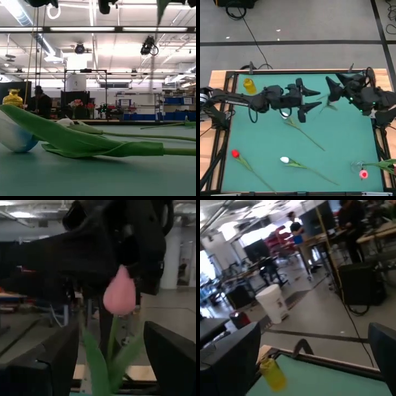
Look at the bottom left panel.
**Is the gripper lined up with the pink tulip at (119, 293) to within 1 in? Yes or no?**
Yes.

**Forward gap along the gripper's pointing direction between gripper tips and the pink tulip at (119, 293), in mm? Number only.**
41

